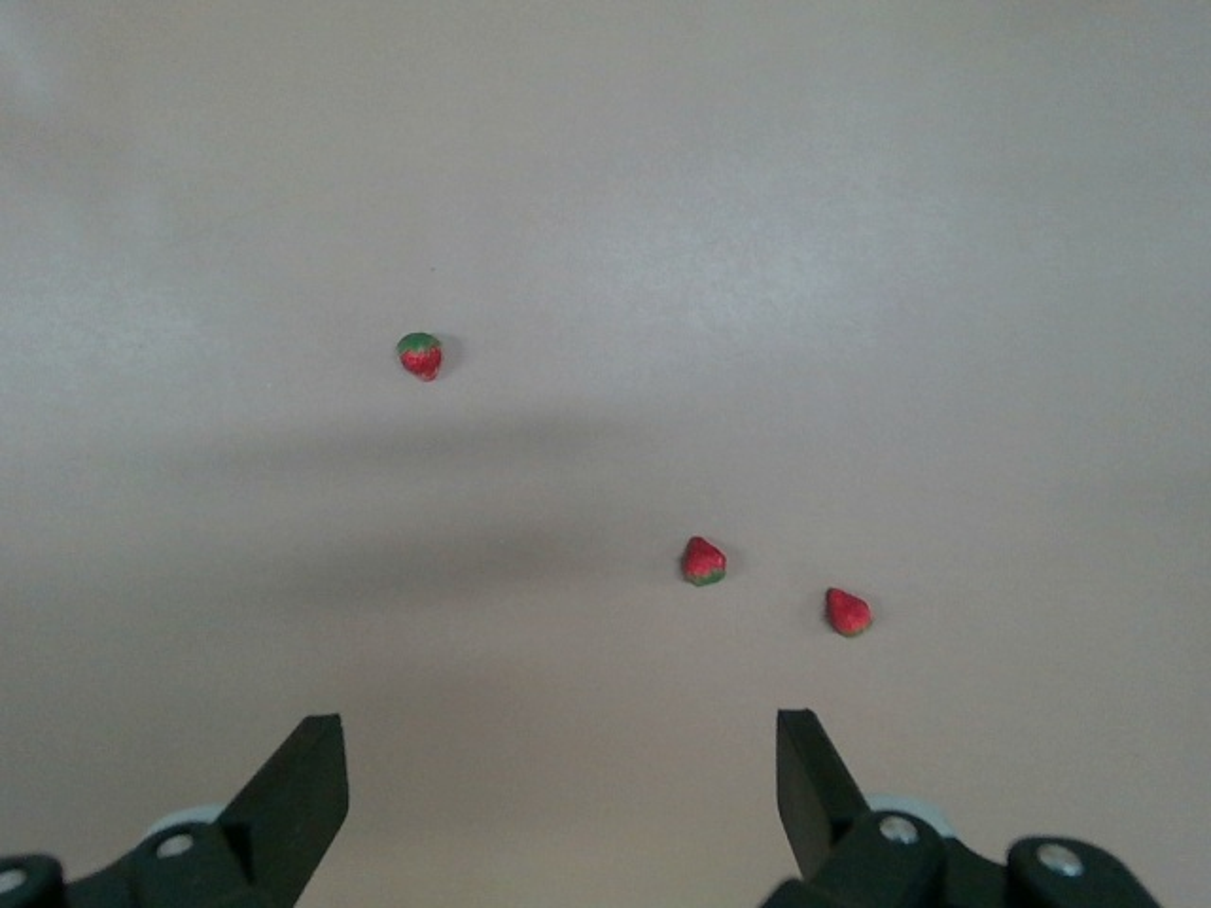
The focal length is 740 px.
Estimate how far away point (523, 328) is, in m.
0.552
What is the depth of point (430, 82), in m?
0.524
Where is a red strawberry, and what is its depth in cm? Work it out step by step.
Pixel: (846, 610)
Edges: (827, 604), (869, 625)
Span in pixels = sqrt((869 - 827)^2 + (625 - 604)^2) = 47 px
Actual span ≈ 3.4 cm
Depth = focal length * actual span / span in pixels = 740 * 3.4 / 47 = 53.5 cm
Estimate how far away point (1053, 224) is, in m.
0.534
